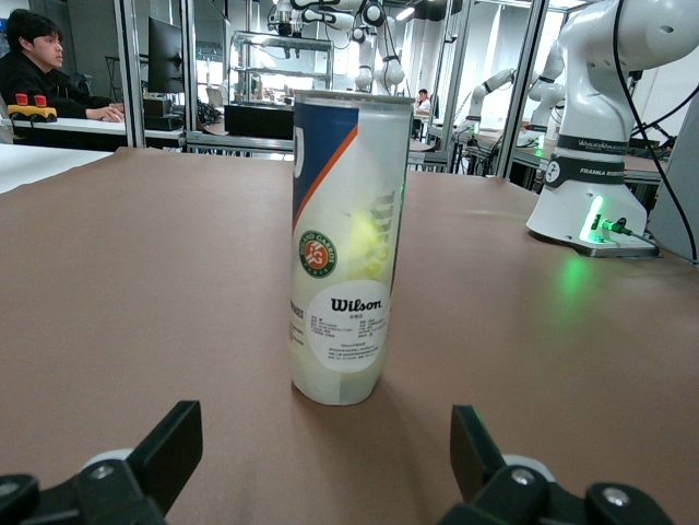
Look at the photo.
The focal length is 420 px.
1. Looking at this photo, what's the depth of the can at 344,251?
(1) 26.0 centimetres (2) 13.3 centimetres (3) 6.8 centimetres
(1) 26.0 centimetres
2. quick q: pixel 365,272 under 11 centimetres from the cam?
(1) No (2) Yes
(1) No
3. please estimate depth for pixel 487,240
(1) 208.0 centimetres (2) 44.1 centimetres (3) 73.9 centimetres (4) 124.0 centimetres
(3) 73.9 centimetres
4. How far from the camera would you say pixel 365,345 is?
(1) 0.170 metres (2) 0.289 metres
(2) 0.289 metres
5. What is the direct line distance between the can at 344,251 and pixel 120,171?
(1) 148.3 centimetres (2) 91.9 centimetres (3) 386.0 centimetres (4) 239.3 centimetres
(2) 91.9 centimetres
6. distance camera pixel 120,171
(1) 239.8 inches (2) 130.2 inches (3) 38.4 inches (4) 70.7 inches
(3) 38.4 inches
